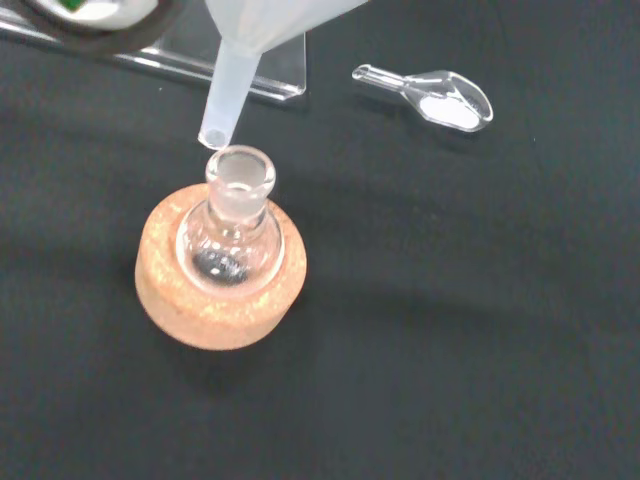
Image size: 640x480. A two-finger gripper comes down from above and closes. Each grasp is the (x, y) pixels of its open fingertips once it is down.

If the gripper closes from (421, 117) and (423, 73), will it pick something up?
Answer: Yes

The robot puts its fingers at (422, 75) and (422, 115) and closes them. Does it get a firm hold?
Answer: Yes

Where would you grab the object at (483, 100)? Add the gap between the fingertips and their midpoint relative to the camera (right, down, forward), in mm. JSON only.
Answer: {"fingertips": [[426, 67], [442, 132]], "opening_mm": 63, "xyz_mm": [80, -102, 441]}

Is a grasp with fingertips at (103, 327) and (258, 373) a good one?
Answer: No

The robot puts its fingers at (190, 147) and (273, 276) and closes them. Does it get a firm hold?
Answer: Yes

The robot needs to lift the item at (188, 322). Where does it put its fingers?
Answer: [[146, 184], [307, 241]]

